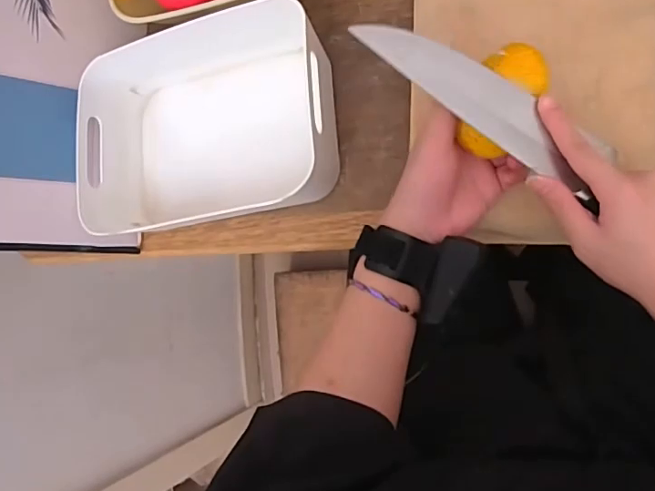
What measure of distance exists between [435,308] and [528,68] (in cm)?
18.8

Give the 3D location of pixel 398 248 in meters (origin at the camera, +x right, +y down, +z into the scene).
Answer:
(0.052, 0.002, 0.410)

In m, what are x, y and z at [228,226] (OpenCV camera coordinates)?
(-0.097, -0.018, 0.540)

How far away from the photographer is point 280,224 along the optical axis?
543 mm

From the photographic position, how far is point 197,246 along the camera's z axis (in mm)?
555

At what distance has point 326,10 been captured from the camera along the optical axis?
52.5 centimetres

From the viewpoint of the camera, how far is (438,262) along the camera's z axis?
0.412 metres

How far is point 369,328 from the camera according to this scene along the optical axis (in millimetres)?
407

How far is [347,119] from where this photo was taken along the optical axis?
51.3 cm

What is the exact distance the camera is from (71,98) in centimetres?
49.8

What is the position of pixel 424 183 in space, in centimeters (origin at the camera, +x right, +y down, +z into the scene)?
(6.9, -4.5, 39.7)

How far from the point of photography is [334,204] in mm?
522

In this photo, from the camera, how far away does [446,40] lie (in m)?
0.463
